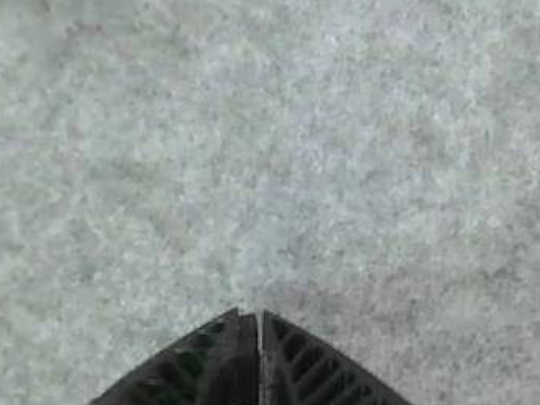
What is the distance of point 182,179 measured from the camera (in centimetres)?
13.7

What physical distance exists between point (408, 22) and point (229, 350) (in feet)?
0.249

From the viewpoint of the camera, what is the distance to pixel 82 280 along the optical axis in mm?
133

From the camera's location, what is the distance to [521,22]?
0.486 feet

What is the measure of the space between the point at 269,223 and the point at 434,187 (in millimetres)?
34

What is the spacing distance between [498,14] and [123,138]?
0.080 metres

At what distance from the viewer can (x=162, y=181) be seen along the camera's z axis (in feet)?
0.447

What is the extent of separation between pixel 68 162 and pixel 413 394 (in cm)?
8.0

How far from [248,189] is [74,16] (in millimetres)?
46

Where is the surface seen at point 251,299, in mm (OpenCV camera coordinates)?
(-3, 19, 136)

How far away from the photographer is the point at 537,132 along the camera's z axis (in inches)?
5.75

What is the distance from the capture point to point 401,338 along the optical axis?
0.139 metres

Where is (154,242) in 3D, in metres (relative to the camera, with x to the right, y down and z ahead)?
(-0.022, 0.008, 0.135)

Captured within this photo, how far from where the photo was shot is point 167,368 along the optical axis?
0.359 feet

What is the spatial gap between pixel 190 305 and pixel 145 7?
5.7cm

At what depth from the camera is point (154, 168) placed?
13.6cm

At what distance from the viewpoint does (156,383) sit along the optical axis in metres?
0.105

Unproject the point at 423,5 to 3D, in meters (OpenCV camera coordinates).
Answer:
(0.031, -0.040, 0.146)
